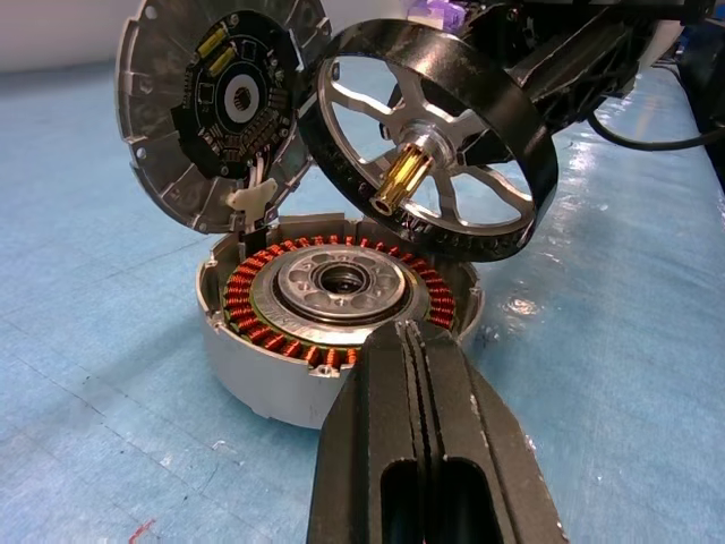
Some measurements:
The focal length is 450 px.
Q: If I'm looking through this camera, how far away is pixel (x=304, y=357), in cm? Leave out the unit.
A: 12.5
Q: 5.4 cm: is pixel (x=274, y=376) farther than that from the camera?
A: Yes
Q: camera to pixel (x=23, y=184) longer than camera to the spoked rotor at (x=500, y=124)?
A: Yes
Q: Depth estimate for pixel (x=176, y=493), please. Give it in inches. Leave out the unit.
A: 4.7
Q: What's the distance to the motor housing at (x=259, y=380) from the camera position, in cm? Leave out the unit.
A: 12.4
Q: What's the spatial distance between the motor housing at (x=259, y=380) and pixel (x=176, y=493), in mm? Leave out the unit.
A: 37
